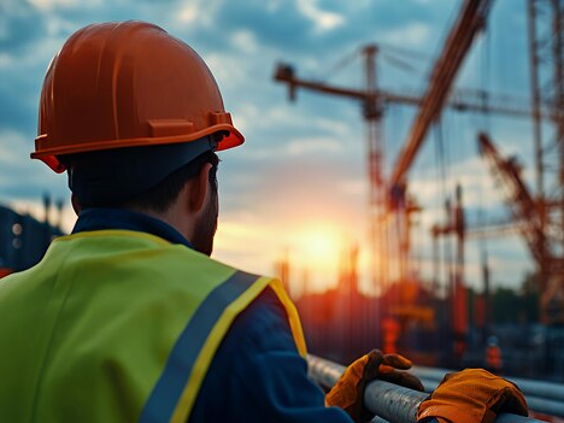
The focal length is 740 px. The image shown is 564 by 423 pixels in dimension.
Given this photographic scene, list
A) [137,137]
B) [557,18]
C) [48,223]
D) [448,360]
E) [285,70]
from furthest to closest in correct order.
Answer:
1. [285,70]
2. [557,18]
3. [448,360]
4. [48,223]
5. [137,137]

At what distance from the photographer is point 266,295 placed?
124 centimetres

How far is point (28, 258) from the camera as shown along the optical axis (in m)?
17.7

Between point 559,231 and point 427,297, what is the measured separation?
11.6m

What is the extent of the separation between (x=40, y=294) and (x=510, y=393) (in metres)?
0.98

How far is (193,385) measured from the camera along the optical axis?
113cm

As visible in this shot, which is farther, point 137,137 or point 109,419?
point 137,137

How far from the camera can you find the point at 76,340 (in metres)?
1.21

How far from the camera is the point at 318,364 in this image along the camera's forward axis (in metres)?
3.57

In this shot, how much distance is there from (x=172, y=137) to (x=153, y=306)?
15.7 inches

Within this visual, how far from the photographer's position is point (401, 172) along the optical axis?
3975 cm

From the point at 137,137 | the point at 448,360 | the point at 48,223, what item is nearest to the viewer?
the point at 137,137

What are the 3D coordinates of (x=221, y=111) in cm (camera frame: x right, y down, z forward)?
(-14, -23, 167)

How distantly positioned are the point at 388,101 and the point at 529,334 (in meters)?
26.2

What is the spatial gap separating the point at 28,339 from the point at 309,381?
19.6 inches

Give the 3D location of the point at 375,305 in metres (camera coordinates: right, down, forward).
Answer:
(3.75, 3.78, 29.49)

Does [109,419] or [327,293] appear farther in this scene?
[327,293]

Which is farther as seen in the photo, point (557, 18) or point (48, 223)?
point (557, 18)

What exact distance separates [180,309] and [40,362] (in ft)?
0.85

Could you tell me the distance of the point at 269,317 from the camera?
1.19 metres

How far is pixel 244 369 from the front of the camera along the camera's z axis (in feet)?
3.69

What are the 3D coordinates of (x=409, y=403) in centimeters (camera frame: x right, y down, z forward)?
(31, 46, 176)

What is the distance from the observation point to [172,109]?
1.53 metres
